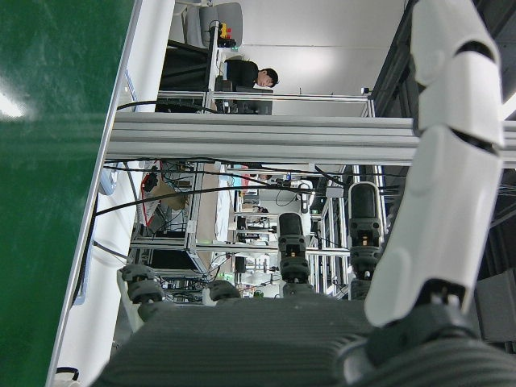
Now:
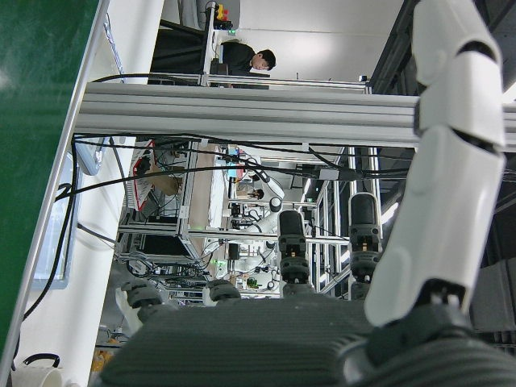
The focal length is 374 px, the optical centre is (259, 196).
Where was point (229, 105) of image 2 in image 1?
[240, 130]
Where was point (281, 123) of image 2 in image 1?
[289, 146]
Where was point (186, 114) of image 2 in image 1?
[200, 140]
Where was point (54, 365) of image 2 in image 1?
[74, 378]
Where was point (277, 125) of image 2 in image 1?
[285, 148]
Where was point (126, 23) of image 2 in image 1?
[136, 49]
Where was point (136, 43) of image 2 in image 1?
[146, 66]
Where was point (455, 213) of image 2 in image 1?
moved
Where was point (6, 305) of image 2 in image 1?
[53, 319]
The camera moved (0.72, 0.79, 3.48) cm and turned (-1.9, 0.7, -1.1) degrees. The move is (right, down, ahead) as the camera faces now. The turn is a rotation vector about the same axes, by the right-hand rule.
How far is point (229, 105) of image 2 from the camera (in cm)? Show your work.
Match in image 1: (240, 130)
Lens distortion: small
Without the rotation = (240, 130) rotated by (1.9, -0.7, 1.1) degrees = (237, 117)
Parallax in y = 117 - 105 = 12 px
Pixels from centre = 117 - 196 = -79 px
Depth = (focal length * move down - pixels from centre * move ahead) / parallax = (374 * 0.79 - (-79) * 3.48) / 12 = (295.46 - (-274.92)) / 12 = 570.38 / 12 = 47.5 cm
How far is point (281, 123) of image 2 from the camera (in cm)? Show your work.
Match in image 1: (289, 146)
Lens distortion: small
Without the rotation = (289, 146) rotated by (1.9, -0.7, 1.1) degrees = (286, 134)
Parallax in y = 134 - 123 = 11 px
Pixels from centre = 134 - 196 = -62 px
Depth = (focal length * move down - pixels from centre * move ahead) / parallax = (374 * 0.79 - (-62) * 3.48) / 11 = (295.46 - (-215.76)) / 11 = 511.22 / 11 = 46.5 cm
